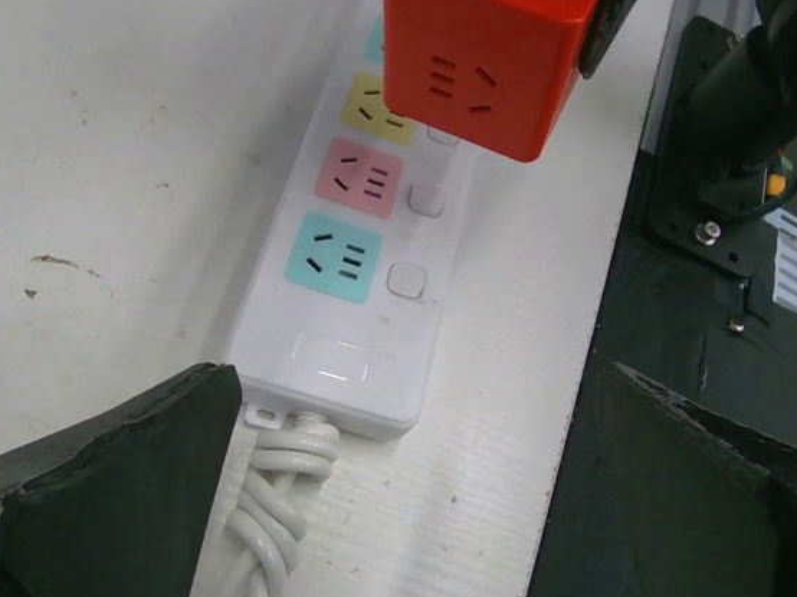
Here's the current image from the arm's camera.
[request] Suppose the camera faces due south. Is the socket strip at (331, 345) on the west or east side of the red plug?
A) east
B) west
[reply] A
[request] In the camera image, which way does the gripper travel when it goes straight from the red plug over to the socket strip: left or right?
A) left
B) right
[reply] A
